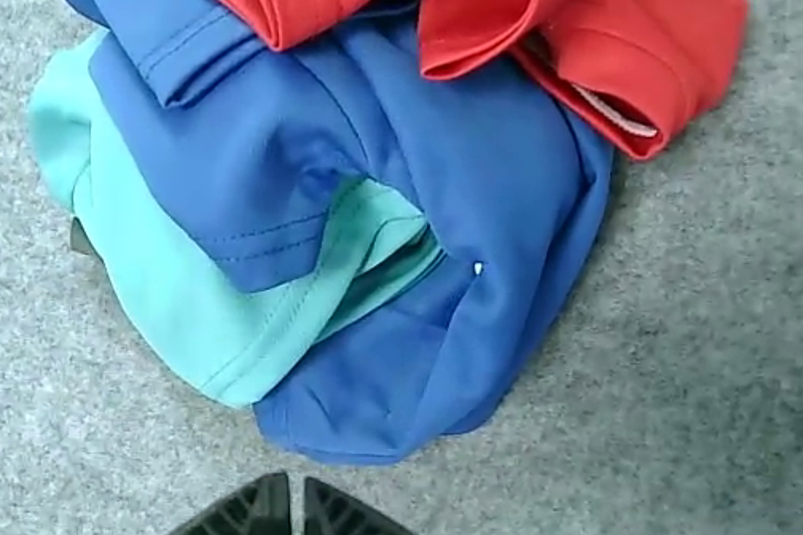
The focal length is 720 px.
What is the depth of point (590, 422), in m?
0.262
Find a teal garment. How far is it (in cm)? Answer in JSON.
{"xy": [231, 341], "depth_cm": 23.8}
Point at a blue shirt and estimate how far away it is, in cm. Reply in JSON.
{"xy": [266, 129], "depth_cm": 19.0}
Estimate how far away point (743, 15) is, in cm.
23.7
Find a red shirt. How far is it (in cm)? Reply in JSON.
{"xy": [639, 58], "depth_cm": 21.3}
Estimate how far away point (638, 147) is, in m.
0.223
